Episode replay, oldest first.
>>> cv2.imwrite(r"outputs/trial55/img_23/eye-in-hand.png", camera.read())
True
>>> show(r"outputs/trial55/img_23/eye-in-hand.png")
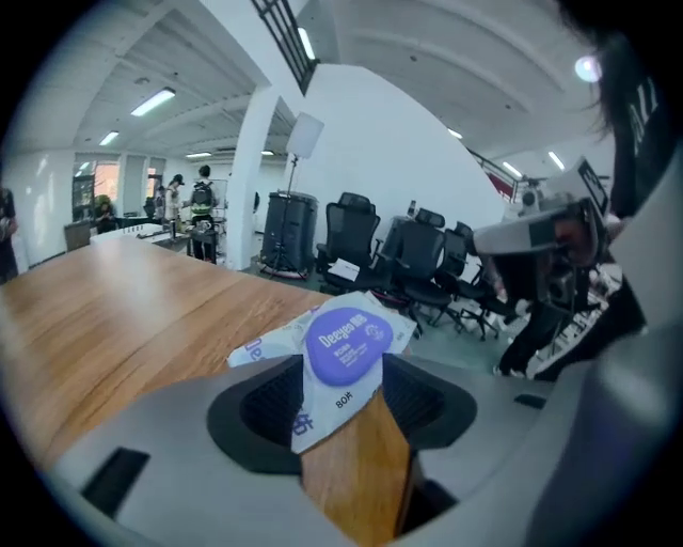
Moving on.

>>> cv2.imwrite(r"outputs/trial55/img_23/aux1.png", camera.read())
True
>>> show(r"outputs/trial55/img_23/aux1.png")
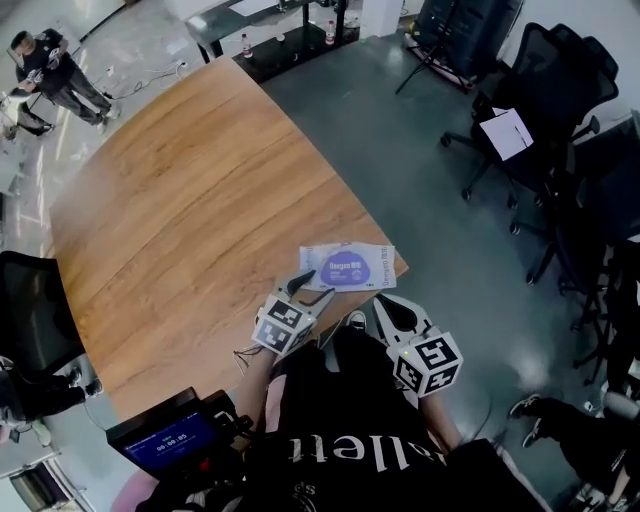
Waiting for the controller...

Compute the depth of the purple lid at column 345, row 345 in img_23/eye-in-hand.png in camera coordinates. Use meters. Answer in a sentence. It's 0.16 m away.
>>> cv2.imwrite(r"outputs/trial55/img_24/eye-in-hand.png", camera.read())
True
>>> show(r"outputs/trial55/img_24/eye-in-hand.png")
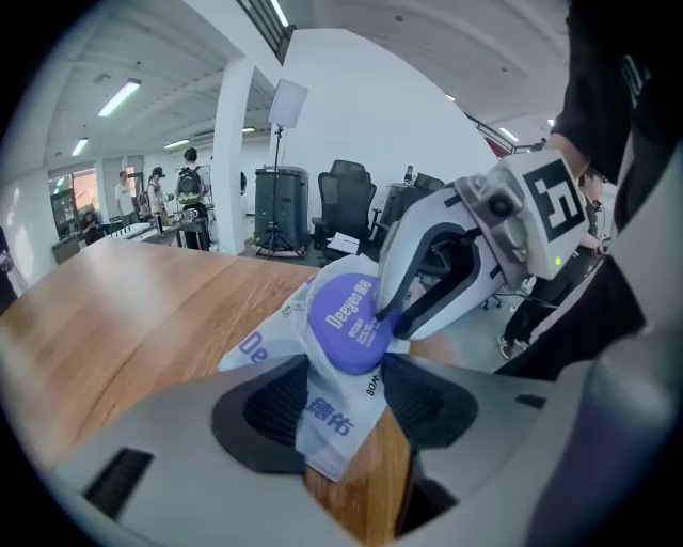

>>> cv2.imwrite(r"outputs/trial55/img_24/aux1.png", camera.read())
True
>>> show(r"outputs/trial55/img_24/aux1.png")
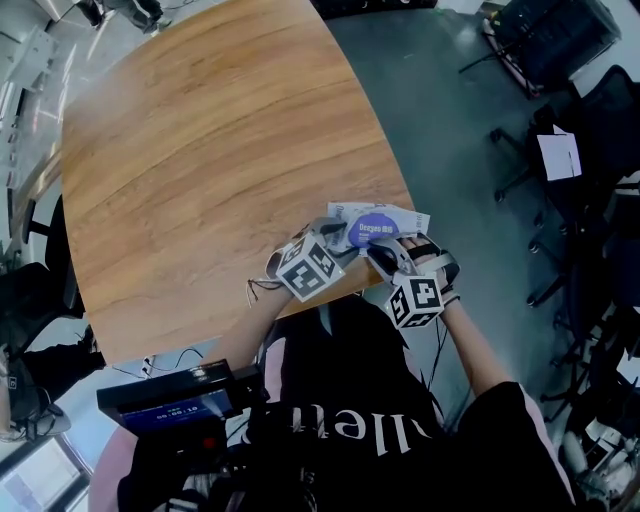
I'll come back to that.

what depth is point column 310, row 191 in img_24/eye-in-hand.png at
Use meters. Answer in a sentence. The camera is 2.07 m from point column 310, row 191 in img_24/eye-in-hand.png.
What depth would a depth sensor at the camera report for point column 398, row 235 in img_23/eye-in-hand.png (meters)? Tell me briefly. Approximately 1.74 m.
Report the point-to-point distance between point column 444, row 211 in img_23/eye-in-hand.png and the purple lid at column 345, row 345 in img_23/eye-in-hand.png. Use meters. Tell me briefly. Roughly 2.76 m in a straight line.
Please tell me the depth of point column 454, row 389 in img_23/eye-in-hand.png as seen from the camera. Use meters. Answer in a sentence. It's roughly 0.05 m from the lens.
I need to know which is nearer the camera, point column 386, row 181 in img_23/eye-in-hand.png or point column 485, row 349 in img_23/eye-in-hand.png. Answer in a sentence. Point column 485, row 349 in img_23/eye-in-hand.png is in front.
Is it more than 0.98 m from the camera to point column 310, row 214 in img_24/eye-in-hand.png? Yes
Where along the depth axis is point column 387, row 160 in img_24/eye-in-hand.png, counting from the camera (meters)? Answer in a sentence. It's roughly 1.88 m from the lens.
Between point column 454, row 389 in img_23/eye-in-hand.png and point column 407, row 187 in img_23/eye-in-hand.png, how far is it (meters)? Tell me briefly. approx 2.59 m
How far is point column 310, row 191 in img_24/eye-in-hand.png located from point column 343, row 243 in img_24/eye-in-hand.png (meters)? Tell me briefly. Straight line: 1.24 m.
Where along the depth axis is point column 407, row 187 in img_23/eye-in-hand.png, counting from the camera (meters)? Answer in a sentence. Its depth is about 2.10 m.
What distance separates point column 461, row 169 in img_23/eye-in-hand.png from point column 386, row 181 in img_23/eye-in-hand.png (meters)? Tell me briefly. approx 1.31 m
